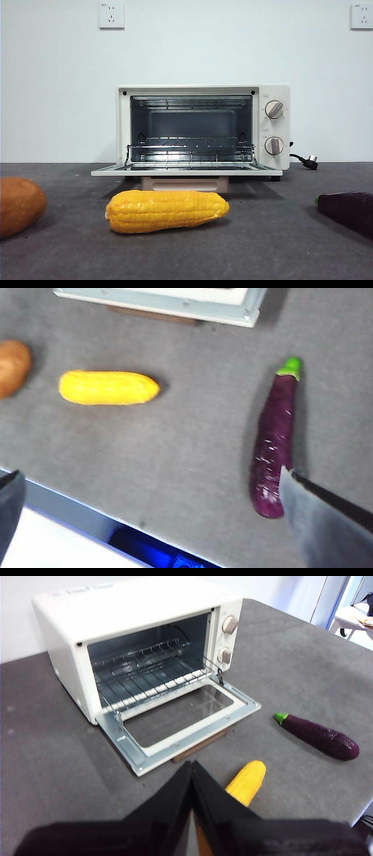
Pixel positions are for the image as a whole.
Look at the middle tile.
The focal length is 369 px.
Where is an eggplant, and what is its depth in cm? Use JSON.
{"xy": [274, 438], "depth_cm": 35.6}
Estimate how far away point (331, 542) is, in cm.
10.3
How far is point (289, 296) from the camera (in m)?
0.43
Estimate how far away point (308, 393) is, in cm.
39.3
